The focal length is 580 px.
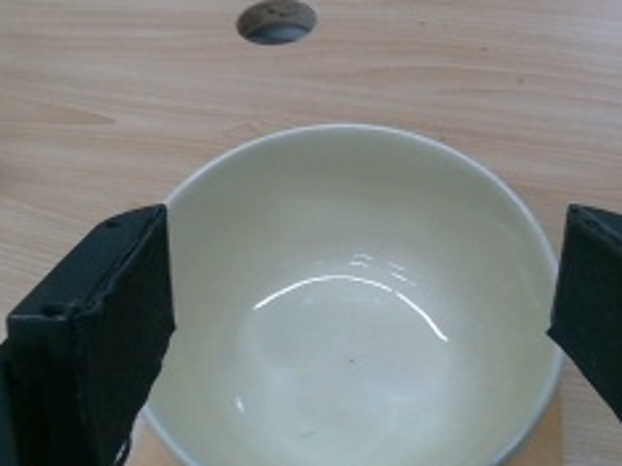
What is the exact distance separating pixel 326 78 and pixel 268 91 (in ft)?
0.109

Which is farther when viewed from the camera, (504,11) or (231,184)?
(504,11)

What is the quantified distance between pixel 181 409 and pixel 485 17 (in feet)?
0.953

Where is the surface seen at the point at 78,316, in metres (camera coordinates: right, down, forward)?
(-0.026, 0.009, 0.066)

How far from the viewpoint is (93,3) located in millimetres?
374

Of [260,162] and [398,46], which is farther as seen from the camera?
[398,46]

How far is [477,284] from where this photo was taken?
19.0cm

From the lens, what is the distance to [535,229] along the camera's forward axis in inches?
6.45

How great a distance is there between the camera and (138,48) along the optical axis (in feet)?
1.123

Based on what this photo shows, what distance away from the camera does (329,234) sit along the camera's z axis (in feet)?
0.705

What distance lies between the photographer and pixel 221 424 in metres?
0.177

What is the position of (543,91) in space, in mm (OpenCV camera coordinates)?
(123, -75, 299)

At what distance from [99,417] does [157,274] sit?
2.4 cm

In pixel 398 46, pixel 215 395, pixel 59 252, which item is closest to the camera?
pixel 215 395

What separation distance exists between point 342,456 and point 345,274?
0.064m

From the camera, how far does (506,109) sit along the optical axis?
29.2 cm

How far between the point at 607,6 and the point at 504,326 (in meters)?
0.263

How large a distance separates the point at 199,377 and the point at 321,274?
6.0 centimetres

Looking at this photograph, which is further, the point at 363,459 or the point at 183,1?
the point at 183,1

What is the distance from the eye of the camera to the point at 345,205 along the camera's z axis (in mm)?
208

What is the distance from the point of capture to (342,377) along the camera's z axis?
0.203m

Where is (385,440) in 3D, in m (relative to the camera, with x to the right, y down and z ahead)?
(0.024, 0.068, 0.191)

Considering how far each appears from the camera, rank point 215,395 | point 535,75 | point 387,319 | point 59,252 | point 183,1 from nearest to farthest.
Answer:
point 215,395, point 387,319, point 59,252, point 535,75, point 183,1
